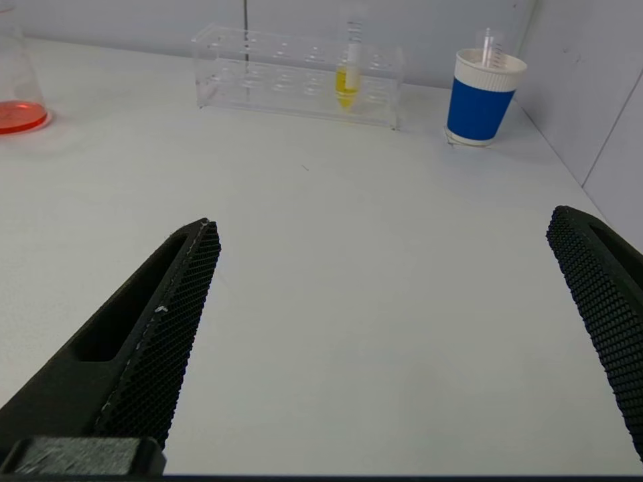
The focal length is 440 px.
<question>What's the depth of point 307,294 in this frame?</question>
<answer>298 mm</answer>
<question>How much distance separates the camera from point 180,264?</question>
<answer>108 mm</answer>
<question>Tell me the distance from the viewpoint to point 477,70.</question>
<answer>447 mm</answer>
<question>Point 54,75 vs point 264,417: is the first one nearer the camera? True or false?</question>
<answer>false</answer>
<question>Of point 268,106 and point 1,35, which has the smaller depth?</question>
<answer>point 1,35</answer>
